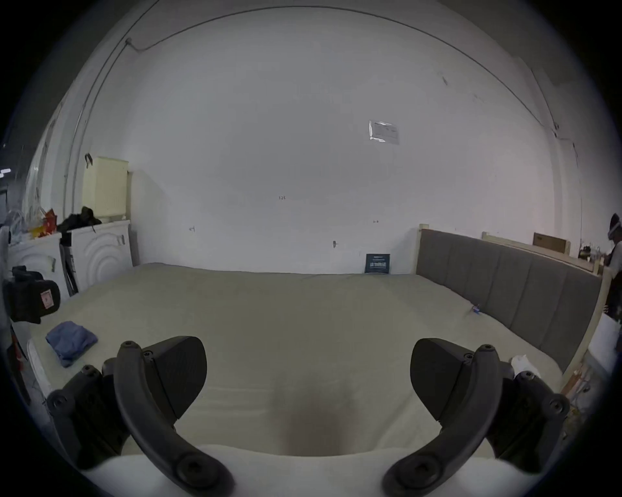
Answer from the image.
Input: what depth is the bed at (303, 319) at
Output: Roughly 615 mm from the viewpoint.
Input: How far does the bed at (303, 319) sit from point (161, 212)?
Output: It comes to 1313 mm.
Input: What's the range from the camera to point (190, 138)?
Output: Around 995 mm.
